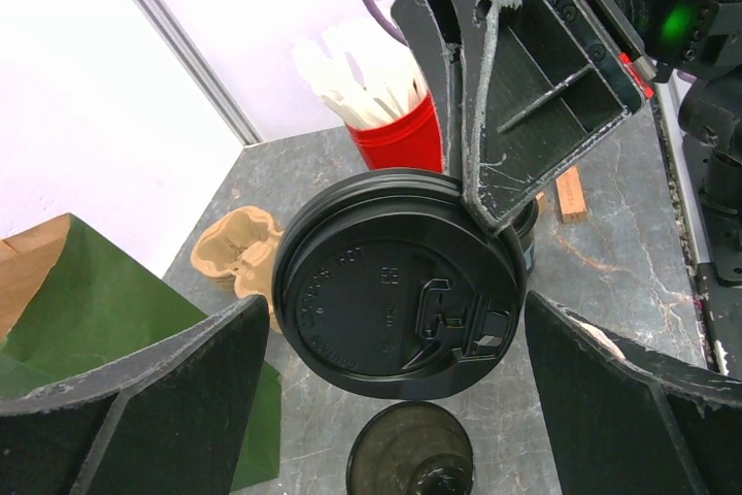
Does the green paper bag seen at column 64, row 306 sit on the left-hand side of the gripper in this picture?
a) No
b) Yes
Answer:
b)
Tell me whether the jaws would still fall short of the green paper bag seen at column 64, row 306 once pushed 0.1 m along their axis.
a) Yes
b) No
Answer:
b)
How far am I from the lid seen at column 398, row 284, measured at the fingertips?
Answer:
0.009 m
